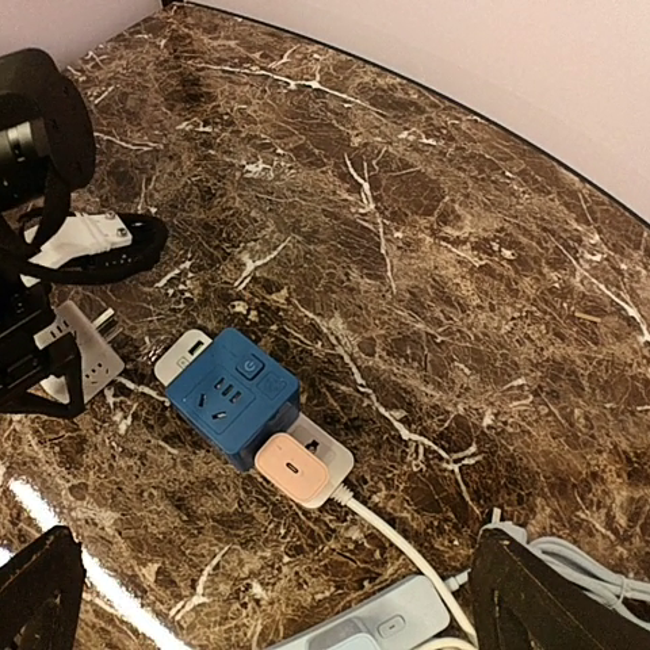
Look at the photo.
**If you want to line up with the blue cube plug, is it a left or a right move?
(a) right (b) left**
b

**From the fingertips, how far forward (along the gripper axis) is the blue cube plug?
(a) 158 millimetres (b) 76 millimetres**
a

